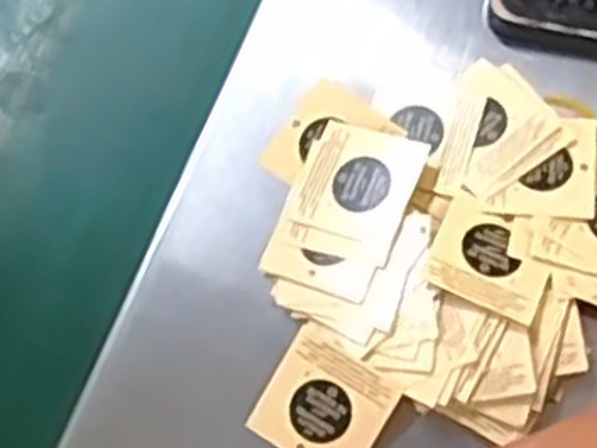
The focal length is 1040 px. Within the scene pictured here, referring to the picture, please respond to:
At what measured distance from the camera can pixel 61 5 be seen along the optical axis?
0.461m

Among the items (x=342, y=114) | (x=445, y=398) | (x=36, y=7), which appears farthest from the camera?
(x=36, y=7)

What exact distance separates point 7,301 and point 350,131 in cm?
15.4

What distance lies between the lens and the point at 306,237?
397 millimetres

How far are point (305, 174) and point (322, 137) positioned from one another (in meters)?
0.017

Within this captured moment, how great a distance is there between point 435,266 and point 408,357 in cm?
3.5

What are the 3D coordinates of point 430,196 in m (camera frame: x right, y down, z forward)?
(0.051, -0.010, 0.400)

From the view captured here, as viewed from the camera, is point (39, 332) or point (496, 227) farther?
point (39, 332)

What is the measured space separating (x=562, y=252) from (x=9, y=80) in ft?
0.797

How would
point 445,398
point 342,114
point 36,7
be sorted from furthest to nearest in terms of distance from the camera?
point 36,7 > point 342,114 > point 445,398

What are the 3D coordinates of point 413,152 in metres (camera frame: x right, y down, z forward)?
(0.044, -0.027, 0.398)

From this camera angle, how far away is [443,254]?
381mm

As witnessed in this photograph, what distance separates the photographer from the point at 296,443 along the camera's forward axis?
15.07 inches

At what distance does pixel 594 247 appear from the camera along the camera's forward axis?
15.05 inches

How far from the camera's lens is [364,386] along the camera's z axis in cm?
37.8

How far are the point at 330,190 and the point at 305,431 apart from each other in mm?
91

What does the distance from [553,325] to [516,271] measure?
0.079ft

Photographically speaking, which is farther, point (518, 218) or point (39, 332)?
point (39, 332)

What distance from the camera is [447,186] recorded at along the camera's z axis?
0.400 m

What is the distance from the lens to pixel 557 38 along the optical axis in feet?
1.350

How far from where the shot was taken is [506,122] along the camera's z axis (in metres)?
0.403

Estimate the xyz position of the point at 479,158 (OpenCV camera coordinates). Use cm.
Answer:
(7.0, -2.6, 40.1)
